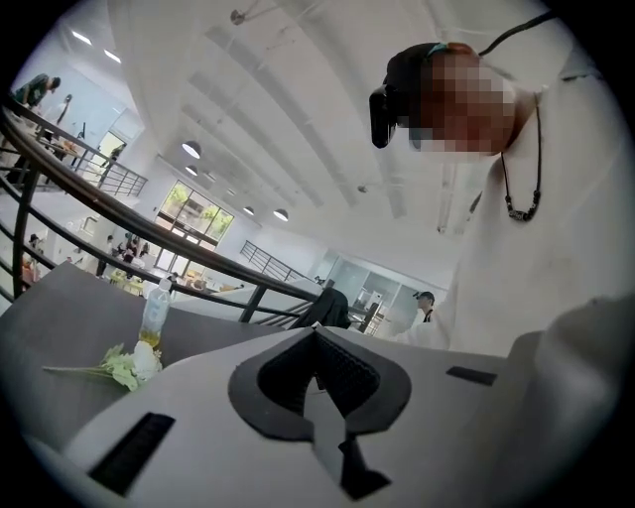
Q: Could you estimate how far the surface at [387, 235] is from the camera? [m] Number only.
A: 3.98
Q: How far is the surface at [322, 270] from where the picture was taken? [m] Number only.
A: 5.77
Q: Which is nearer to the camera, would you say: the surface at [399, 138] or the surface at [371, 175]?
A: surface at [399, 138]
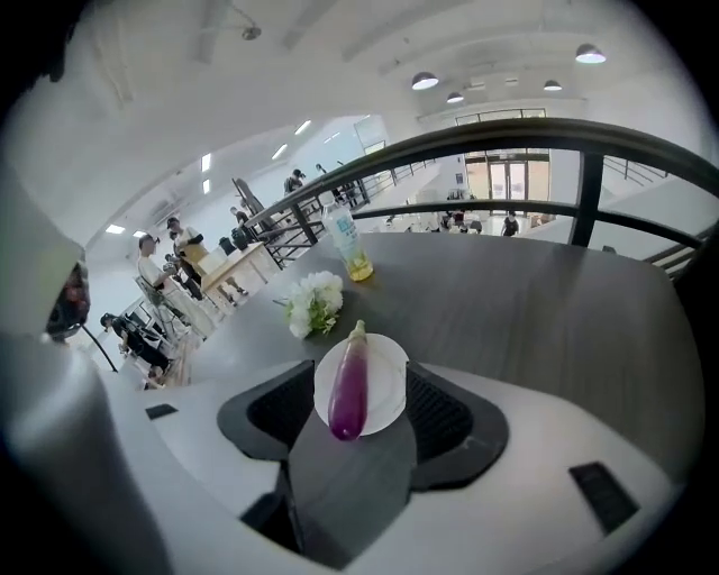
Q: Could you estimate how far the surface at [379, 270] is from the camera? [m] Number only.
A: 0.43
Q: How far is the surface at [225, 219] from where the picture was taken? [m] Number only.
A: 5.61
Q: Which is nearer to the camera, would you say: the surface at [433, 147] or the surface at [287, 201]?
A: surface at [433, 147]
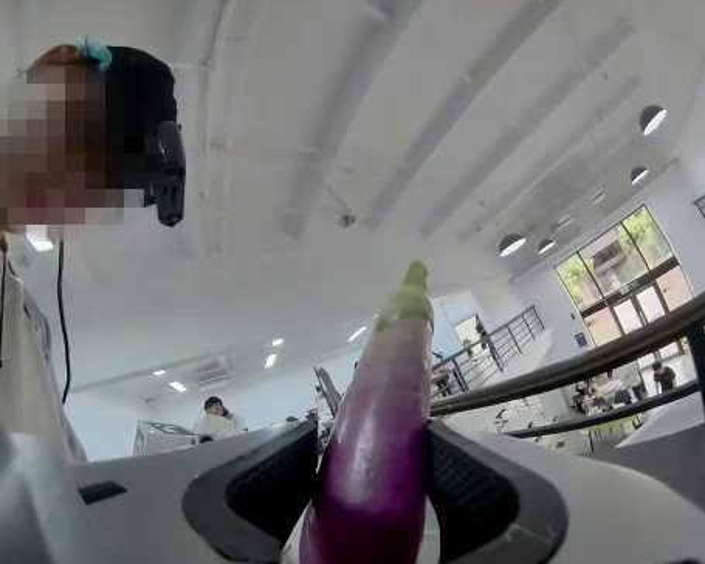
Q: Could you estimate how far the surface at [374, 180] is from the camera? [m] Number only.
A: 3.43
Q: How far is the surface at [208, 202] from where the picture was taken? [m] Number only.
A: 2.25
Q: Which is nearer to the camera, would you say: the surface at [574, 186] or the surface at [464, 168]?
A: surface at [464, 168]
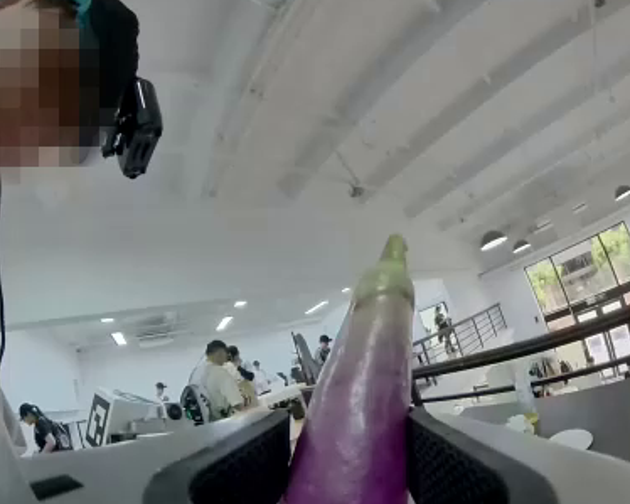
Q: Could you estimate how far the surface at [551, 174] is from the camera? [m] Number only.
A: 4.24
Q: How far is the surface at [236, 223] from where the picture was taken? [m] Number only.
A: 3.37
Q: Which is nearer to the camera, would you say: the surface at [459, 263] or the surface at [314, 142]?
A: surface at [314, 142]
